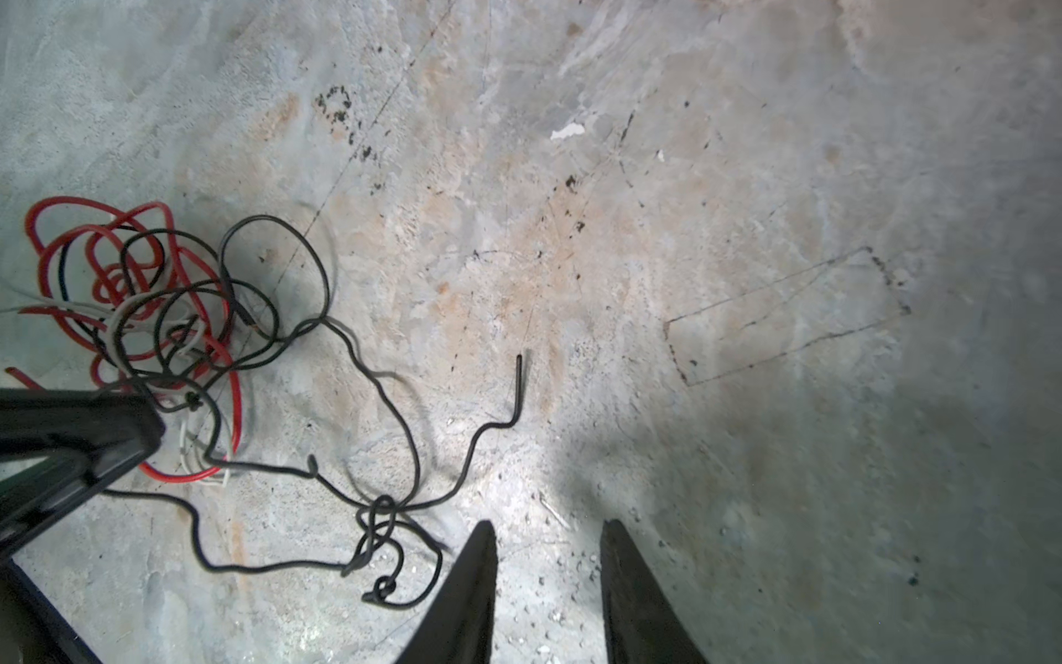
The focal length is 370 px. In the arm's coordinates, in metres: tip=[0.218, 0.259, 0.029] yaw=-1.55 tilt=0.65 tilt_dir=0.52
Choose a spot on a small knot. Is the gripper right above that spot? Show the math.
Small knot: at (376, 523)
Spot straight below the gripper: (568, 505)
Gap right in the picture ≈ -0.075 m
Gap up in the picture ≈ -0.014 m
Picture right, in the arm's axes = (cos(yaw), sin(yaw)) = (cos(-1.55), sin(-1.55)) = (0.021, -1.000)
Picture up, in the arm's axes = (-sin(yaw), cos(yaw)) = (1.000, 0.021)
Move = gap right * picture right + gap up * picture up = -0.075 * (0.021, -1.000) + (-0.014) * (1.000, 0.021) = (-0.016, 0.075) m
New position = tip + move = (0.218, 0.259) + (-0.016, 0.075) = (0.202, 0.334) m
Distance to move = sqrt((-0.016)^2 + 0.075^2) = 0.077 m
Lined up (within 0.02 m)? 0.077 >= 0.02, so no
